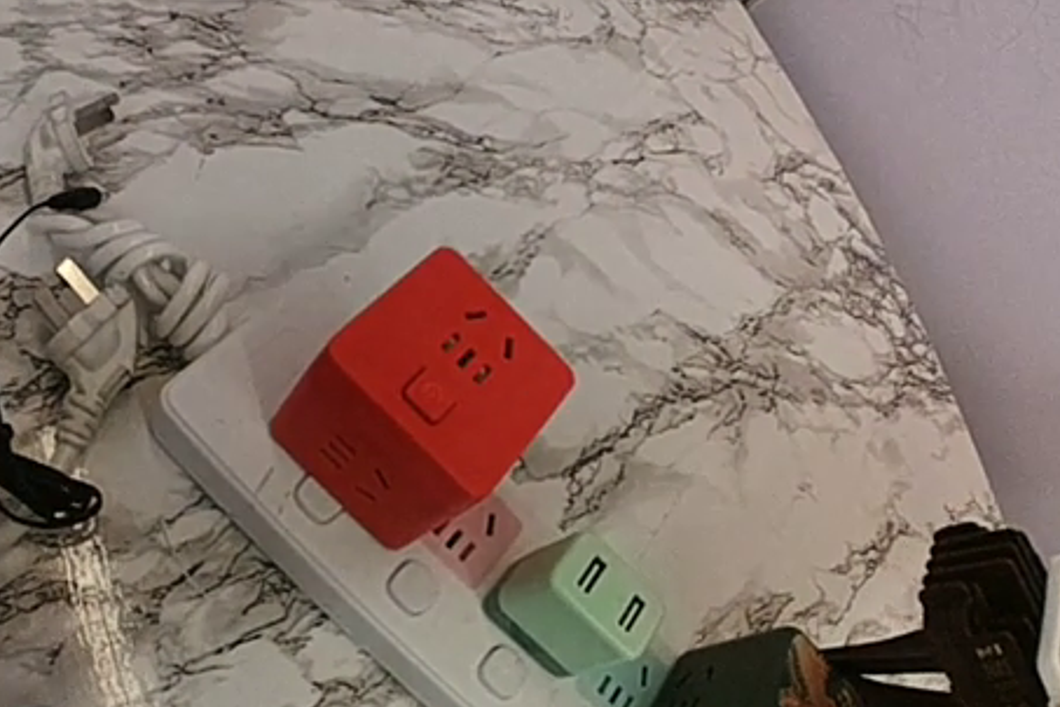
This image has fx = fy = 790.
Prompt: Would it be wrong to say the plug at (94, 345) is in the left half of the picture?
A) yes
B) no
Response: B)

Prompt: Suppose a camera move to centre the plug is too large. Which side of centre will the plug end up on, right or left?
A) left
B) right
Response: B)

